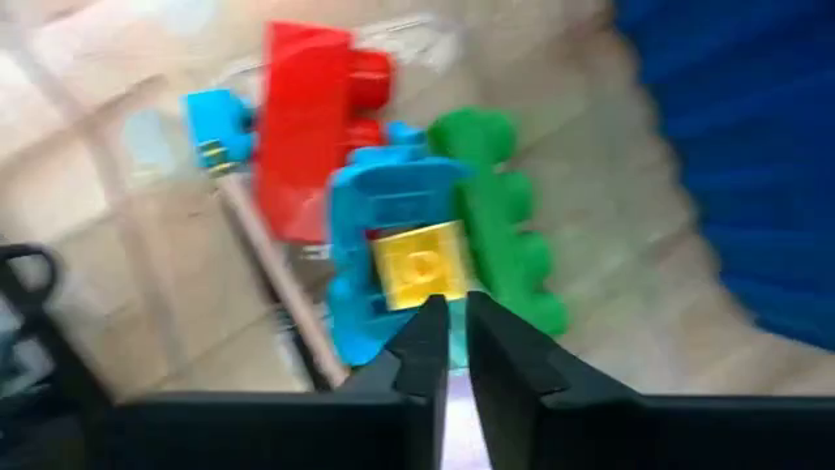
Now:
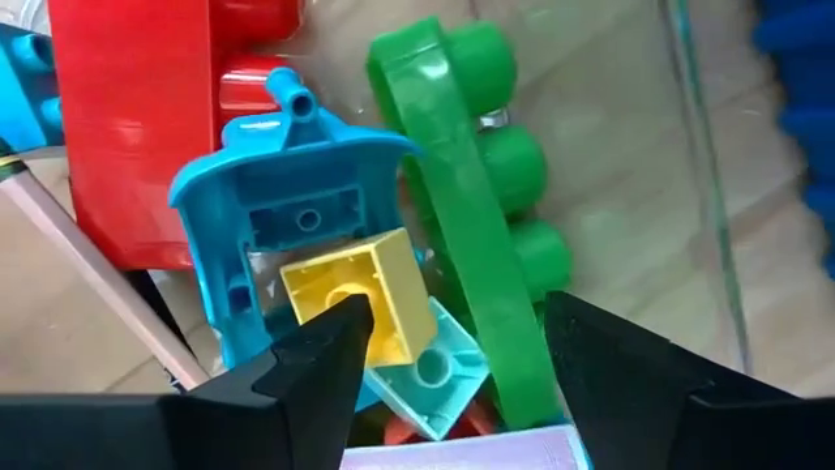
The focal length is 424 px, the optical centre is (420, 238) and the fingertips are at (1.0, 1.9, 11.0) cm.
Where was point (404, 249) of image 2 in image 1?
[457, 233]
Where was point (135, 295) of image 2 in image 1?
[282, 256]
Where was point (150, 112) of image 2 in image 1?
[306, 145]
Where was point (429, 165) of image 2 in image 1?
[471, 187]
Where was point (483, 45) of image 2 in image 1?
[500, 123]
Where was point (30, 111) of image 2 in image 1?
[237, 139]
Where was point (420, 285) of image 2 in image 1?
[465, 257]
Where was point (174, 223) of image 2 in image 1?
[314, 212]
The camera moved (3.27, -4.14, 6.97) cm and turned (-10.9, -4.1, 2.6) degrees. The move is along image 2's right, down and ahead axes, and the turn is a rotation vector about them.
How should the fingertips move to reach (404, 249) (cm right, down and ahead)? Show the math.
Same point in image 1: (457, 233)
Lens distortion: small
Without the rotation = (457, 233) rotated by (10.9, 4.1, -2.6) degrees = (487, 148)
Parallax in y = 148 - 249 = -101 px
Pixels from centre = 148 - 238 = -90 px
Depth = (focal length * move down - pixels from centre * move ahead) / parallax = (424 * (-4.14) - (-90) * 6.97) / (-101) = (-1755.36 - (-627.3)) / (-101) = -1128.06 / (-101) = 11.2 cm
Right of the camera = (x - centre x) * depth / focal length = (404 - 420) * 11.2 / 424 = -0.4 cm
Down from the camera = (y - centre y) * depth / focal length = (249 - 238) * 11.2 / 424 = 0.3 cm
From the fingertips = (right, down, depth) - fingertips = (-0.4, 0.3, 11.2) - (1.0, 1.9, 11.0) = (-1.4, -1.6, 0.2) cm
Between the fingers? maybe
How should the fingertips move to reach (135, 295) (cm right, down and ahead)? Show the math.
Same point in image 1: (282, 256)
Lens distortion: small
Without the rotation = (282, 256) rotated by (10.9, 4.1, -2.6) degrees = (313, 181)
Parallax in x = 313 - 135 = 178 px
Pixels from centre = 313 - 420 = -107 px
Depth = (focal length * move right - pixels from centre * move ahead) / parallax = (424 * 3.27 - (-107) * 6.97) / 178 = (1386.48 - (-745.79)) / 178 = 2132.27 / 178 = 12.0 cm
Right of the camera = (x - centre x) * depth / focal length = (135 - 420) * 12.0 / 424 = -8.1 cm
Down from the camera = (y - centre y) * depth / focal length = (295 - 238) * 12.0 / 424 = 1.6 cm
From the fingertips = (right, down, depth) - fingertips = (-8.1, 1.6, 12.0) - (1.0, 1.9, 11.0) = (-9.1, -0.3, 1.0) cm
Between the fingers? no
